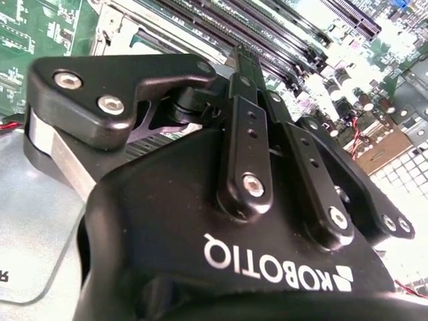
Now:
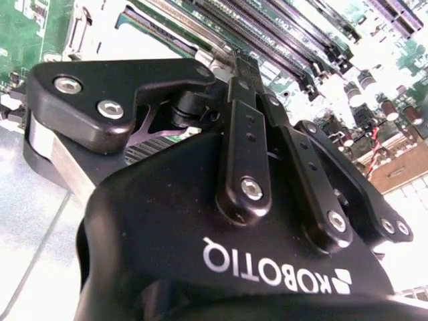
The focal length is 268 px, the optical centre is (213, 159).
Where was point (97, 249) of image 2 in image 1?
on the gripper
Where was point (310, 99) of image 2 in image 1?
[295, 96]
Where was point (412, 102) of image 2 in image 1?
[385, 94]
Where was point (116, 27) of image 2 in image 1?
[130, 46]
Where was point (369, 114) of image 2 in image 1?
[348, 106]
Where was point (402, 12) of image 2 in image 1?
[362, 19]
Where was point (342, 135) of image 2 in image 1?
[327, 126]
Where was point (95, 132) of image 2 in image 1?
moved
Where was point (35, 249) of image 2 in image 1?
[65, 239]
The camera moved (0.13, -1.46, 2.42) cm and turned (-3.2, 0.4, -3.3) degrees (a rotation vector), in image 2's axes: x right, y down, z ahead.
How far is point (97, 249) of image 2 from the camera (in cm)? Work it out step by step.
Match in image 1: it moves with the camera, so can't triangulate
Depth by eye: about 5.0 cm
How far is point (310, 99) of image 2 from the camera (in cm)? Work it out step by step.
Match in image 1: (295, 96)
Lens distortion: small
With the camera's turn undone = (295, 96) rotated by (3.2, -0.4, 3.3) degrees = (298, 85)
Parallax in y = 85 - 99 = -14 px
Pixels from centre = 85 - 159 = -74 px
Depth = (focal length * move down - pixels from centre * move ahead) / parallax = (268 * (-1.46) - (-74) * 2.42) / (-14) = (-391.28 - (-179.08)) / (-14) = -212.2 / (-14) = 15.2 cm
